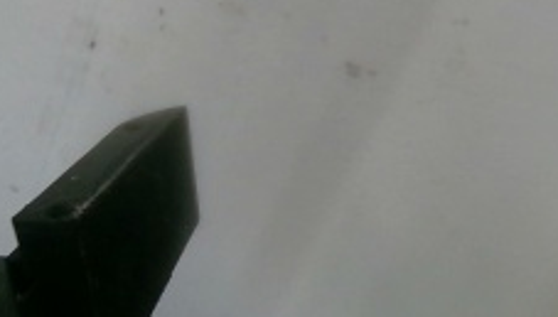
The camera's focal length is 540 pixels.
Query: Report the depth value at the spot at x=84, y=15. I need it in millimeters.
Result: 287 mm
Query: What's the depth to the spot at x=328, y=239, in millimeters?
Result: 290 mm
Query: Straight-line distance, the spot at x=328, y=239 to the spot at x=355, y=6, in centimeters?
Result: 12.4 cm
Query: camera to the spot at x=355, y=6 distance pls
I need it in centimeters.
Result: 25.9 cm
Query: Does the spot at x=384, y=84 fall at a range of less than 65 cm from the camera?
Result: yep
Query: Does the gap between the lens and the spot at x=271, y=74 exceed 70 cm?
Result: nope
